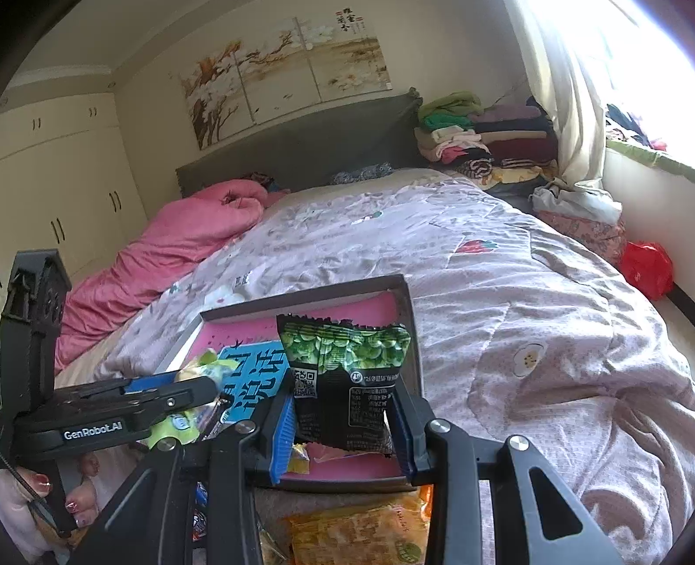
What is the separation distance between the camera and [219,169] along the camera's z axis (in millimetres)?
2017

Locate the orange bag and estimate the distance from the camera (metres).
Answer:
(360,536), 0.094 metres

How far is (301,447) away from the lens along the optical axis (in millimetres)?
159

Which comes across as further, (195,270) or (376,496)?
(195,270)

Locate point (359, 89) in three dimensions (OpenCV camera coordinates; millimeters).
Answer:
(105, -1607, 1813)

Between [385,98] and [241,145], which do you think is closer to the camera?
[385,98]

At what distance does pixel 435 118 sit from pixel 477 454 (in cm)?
183.8

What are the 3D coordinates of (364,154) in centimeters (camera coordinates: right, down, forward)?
(13.0, -95.4, 184.8)

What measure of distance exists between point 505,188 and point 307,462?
162.4 centimetres

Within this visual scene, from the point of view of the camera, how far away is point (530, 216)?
1.529ft

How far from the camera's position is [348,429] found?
9.8 centimetres

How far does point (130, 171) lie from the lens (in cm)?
208.2

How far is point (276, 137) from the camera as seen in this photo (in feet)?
6.23

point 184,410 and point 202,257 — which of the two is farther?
point 202,257

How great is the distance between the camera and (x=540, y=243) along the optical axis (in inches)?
14.06

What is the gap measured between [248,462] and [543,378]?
0.709 feet

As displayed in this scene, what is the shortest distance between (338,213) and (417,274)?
51.1 cm

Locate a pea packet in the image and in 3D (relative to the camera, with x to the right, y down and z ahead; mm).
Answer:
(342, 376), at (-2, 34, 93)

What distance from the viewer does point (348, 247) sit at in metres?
0.55
